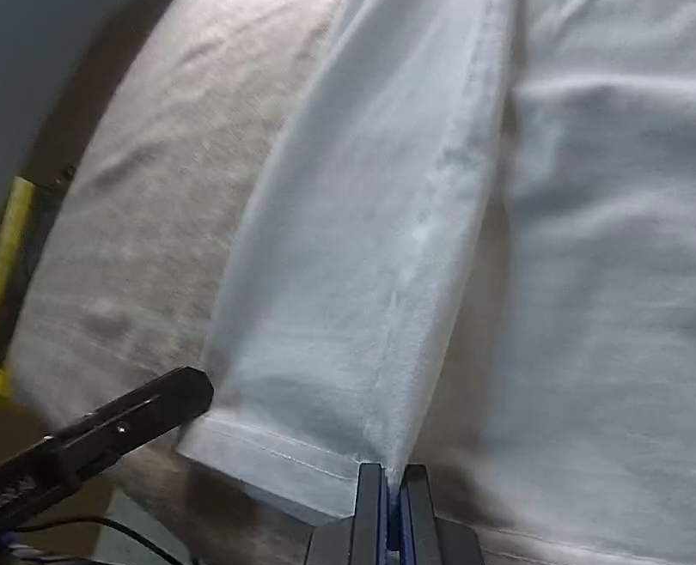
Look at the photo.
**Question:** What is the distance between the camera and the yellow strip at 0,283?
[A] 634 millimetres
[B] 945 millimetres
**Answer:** A

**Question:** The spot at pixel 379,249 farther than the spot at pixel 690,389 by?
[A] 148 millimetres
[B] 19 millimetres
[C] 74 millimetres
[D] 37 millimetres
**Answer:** C

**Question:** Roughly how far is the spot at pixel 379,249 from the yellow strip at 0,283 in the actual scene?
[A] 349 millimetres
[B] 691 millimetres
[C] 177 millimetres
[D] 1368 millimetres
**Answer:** B

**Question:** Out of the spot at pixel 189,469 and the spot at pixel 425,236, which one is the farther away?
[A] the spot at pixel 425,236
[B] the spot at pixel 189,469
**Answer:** B

